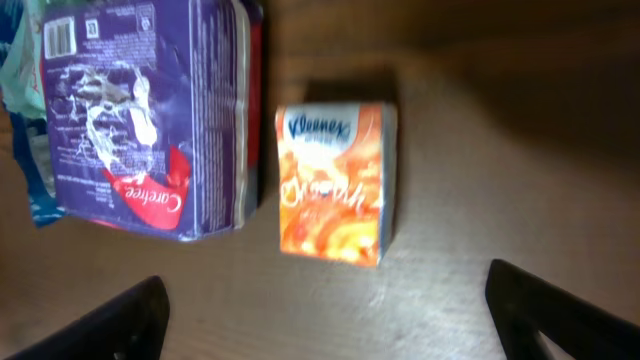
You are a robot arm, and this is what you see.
| measured depth of the spot at pixel [117, 182] | 16.9 centimetres. |
| direct distance the spot at pixel [87, 217]–the spot at pixel [318, 327] | 15.3 centimetres. |
| camera range to the spot at pixel [397, 248] | 17.0 centimetres. |
| the spot at pixel [138, 96] depth (from camera) | 15.0 centimetres. |
| larger camera distance the spot at pixel [318, 327] or the spot at pixel [209, 207] | The spot at pixel [318, 327]. |
| depth reading for the spot at pixel [349, 304] | 18.8 centimetres. |
